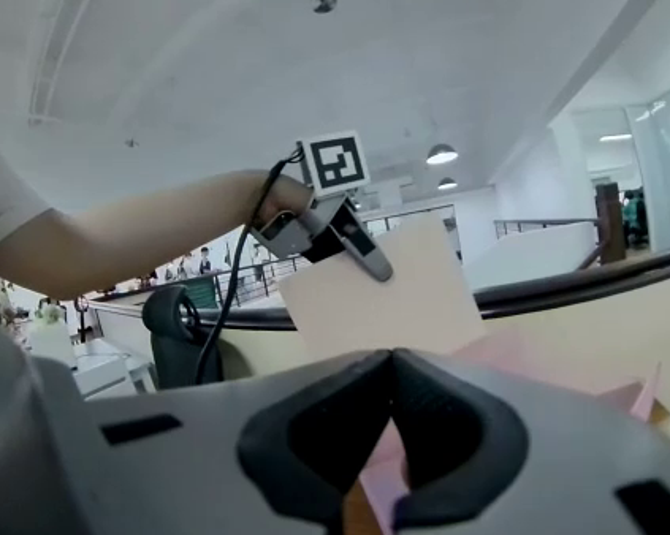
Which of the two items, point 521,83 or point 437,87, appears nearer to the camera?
point 521,83

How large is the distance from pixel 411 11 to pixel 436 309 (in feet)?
10.767

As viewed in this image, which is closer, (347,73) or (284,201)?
(284,201)

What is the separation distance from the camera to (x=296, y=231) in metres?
0.286

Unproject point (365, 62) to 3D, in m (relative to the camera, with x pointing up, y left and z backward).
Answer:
(2.841, -0.275, -2.595)

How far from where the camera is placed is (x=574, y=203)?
194.3 cm

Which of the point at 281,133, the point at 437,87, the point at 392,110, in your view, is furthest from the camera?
the point at 281,133

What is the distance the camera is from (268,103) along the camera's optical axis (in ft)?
11.169

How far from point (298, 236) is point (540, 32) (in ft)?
9.127

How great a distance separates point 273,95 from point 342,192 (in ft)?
13.293

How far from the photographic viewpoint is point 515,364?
1.357ft

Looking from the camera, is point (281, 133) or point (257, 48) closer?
point (257, 48)

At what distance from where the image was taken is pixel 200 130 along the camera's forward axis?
3861 mm

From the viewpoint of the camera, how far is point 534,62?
4.246 feet

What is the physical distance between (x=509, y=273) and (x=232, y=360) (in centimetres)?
196.2

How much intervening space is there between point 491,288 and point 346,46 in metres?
3.386

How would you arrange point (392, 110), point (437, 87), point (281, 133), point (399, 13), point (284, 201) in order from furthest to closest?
point (281, 133)
point (392, 110)
point (437, 87)
point (399, 13)
point (284, 201)

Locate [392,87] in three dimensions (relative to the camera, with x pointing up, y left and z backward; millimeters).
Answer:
(2937, -808, -3153)

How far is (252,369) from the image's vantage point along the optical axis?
796 millimetres

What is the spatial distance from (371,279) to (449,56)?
391.1 cm

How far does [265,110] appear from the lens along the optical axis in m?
3.567

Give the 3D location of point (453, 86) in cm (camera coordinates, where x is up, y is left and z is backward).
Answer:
(308.2, -189.3, -297.5)

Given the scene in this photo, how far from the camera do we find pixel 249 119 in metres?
3.759
